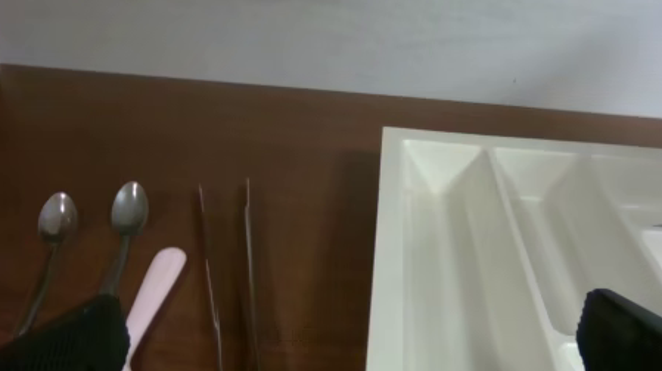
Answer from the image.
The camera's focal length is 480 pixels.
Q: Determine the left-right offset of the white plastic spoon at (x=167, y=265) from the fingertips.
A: Compared with the fingertips, the white plastic spoon at (x=167, y=265) sits off to the side by 13.3 cm to the left.
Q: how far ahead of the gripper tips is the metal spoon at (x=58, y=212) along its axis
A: To be level with the metal spoon at (x=58, y=212), the gripper must still advance 23.2 cm.
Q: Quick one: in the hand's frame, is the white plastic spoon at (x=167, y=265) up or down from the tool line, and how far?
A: In the end effector's frame, the vertical correction needed to align with the white plastic spoon at (x=167, y=265) is 14.8 cm down.
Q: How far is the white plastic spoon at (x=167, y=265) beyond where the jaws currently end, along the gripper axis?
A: Only counting the approach direction, the white plastic spoon at (x=167, y=265) is forward of the fingertip plane by 19.2 cm.
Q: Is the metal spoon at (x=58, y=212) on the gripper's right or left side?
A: To reach the metal spoon at (x=58, y=212), the hand has to go left.
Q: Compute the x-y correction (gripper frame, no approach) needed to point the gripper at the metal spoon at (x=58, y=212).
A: The in-plane displacement from the gripper axis to the metal spoon at (x=58, y=212) amounts to 22.8 cm to the left and 13.1 cm down.
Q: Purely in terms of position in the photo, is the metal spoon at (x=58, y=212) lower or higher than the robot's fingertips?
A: In the photo, the metal spoon at (x=58, y=212) appears higher than the robot's fingertips.
